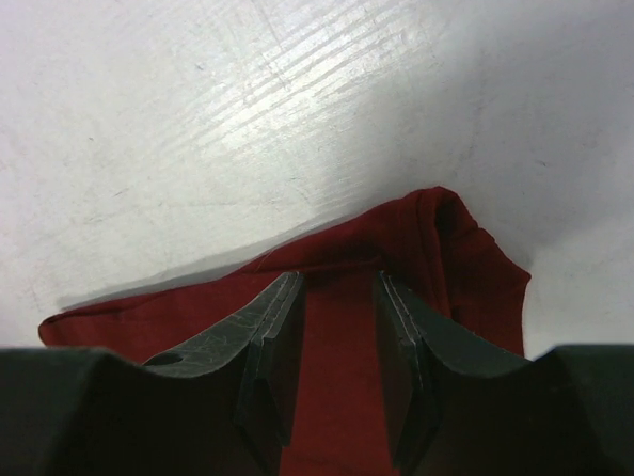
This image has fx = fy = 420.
Is the maroon cloth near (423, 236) on the gripper's line, within 5 cm? Answer yes or no.
yes
Range to the maroon cloth? In centimeters, please. A rough figure will do. Digits only.
14
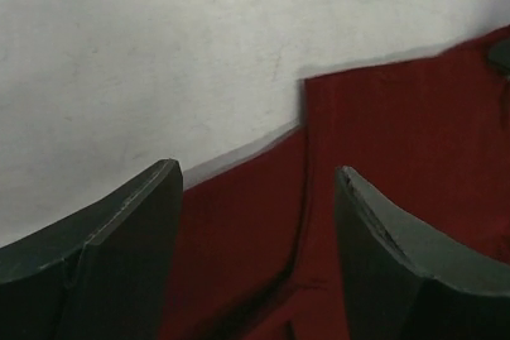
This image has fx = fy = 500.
Range to the maroon cloth near (253, 338)? In centimeters, please. A rough figure will do. Digits only.
24
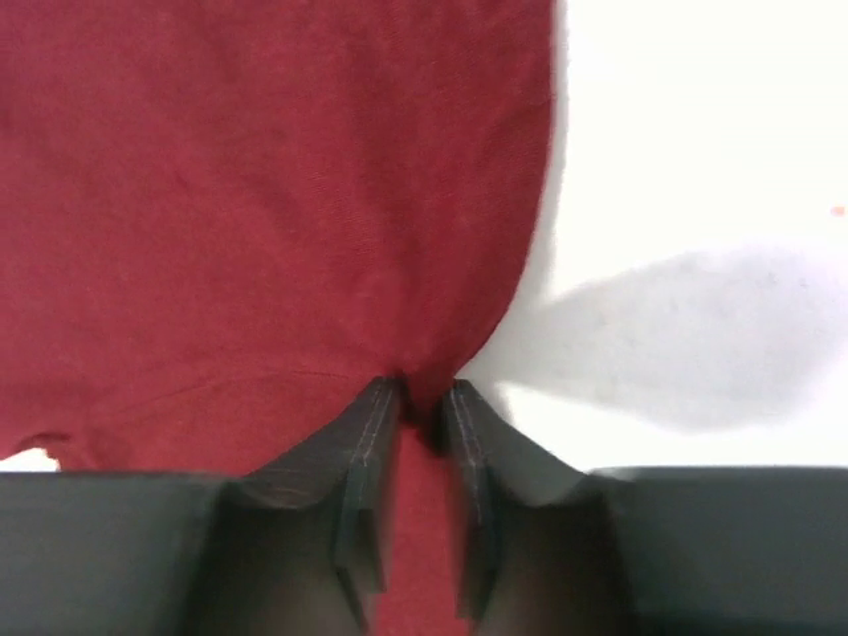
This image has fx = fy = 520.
Range to the maroon cloth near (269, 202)? In centimeters, please. A rough figure will do. Digits only.
16
